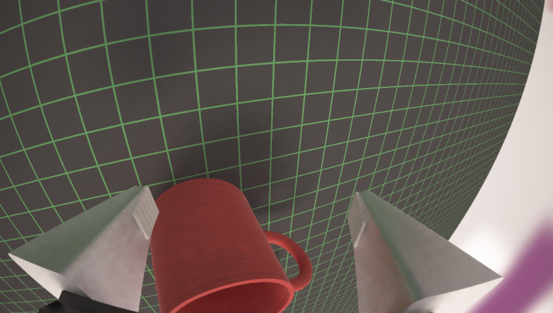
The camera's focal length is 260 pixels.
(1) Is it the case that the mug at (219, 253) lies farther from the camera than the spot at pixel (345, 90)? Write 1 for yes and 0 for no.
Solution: 0
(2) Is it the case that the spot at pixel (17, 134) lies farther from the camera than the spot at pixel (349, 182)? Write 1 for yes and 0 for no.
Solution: 0
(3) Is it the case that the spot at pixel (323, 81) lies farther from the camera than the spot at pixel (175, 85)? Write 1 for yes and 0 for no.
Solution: 1
